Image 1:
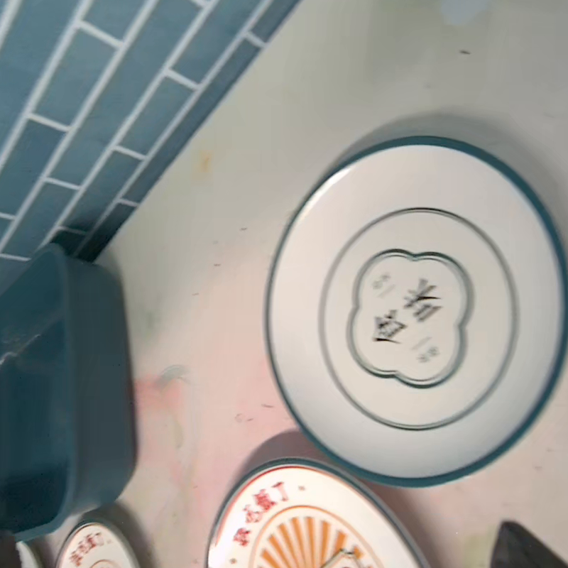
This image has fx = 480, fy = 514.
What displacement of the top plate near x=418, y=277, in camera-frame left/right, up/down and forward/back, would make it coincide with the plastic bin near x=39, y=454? 13.9 inches left, 7.9 inches down and 11.8 inches forward.
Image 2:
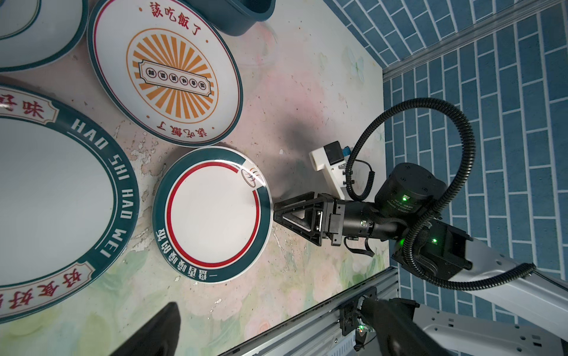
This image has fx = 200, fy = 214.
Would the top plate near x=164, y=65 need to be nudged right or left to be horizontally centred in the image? Right.
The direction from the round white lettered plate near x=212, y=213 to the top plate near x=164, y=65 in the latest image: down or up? Up.
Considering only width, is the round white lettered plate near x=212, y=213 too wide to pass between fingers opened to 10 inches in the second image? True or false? False.
